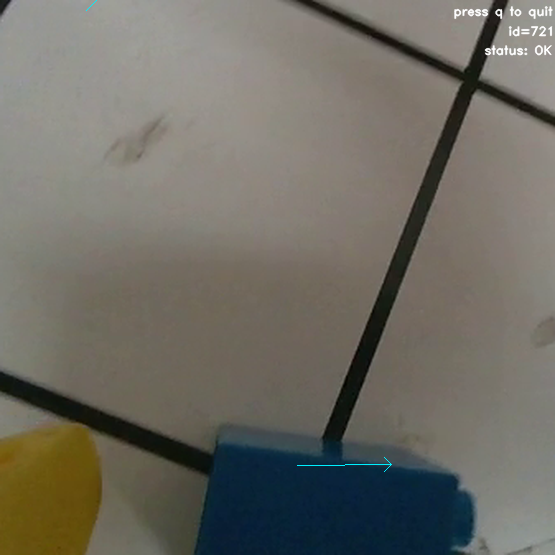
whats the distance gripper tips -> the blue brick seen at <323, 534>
0.017 meters

